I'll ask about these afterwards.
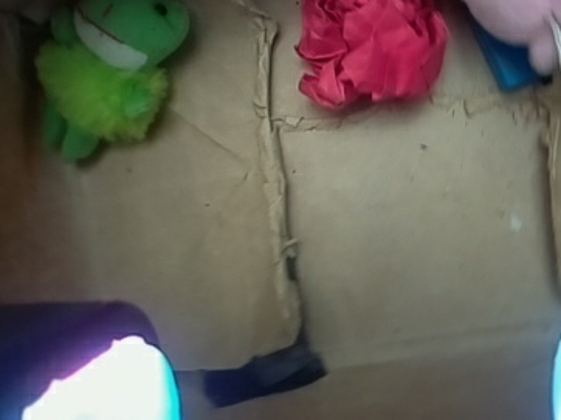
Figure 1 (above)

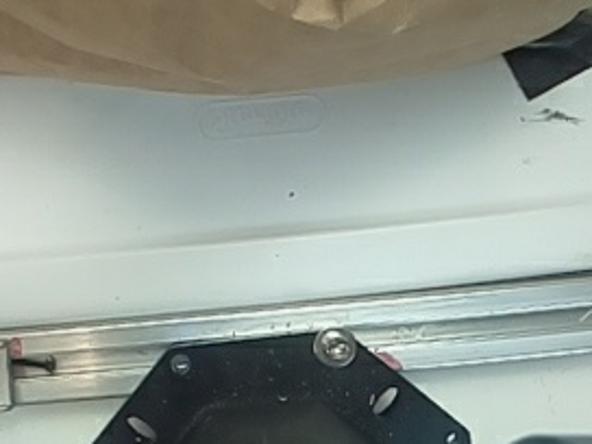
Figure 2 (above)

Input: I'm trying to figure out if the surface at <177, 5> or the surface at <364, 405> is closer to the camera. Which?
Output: surface at <177, 5>
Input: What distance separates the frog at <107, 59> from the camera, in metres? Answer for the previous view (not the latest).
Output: 0.188
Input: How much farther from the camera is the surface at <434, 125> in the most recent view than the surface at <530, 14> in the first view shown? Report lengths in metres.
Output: 0.170
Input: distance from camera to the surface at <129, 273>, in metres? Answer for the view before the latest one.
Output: 0.243
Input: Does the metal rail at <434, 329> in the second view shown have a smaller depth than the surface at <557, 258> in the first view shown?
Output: no
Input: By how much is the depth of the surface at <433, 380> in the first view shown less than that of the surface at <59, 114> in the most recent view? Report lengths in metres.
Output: 0.077
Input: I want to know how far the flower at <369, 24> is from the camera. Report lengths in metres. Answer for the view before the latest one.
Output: 0.144
